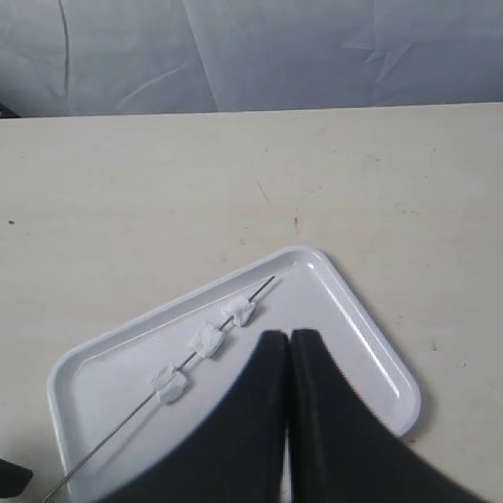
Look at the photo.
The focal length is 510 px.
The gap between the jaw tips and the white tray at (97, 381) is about 37cm.
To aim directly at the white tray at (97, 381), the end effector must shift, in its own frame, down.
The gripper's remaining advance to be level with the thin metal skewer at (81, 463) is 21cm.
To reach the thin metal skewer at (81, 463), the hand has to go left.
